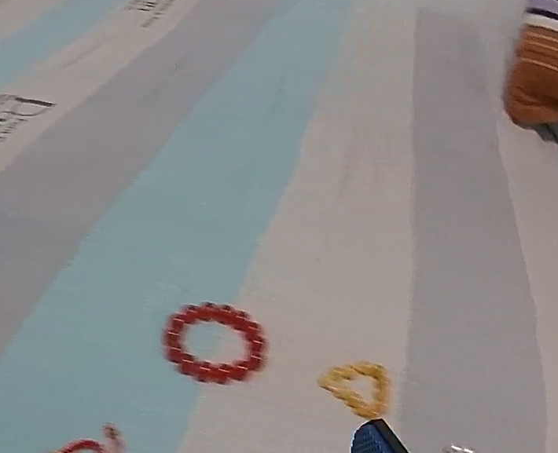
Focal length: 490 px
The camera's distance to the spot at <426, 4> comes out to 41.0 inches.
Looking at the spot at <343, 340> and the spot at <530, 245>, the camera sits closer to the spot at <343, 340>.
The depth of the spot at <245, 122> is 23.8 inches.
In camera coordinates, the spot at <153, 231> has a depth of 17.0 inches.
The distance from the camera to the spot at <5, 384> is 11.4 inches.
From where the picture was taken, the spot at <504, 134> is about 29.2 inches away.
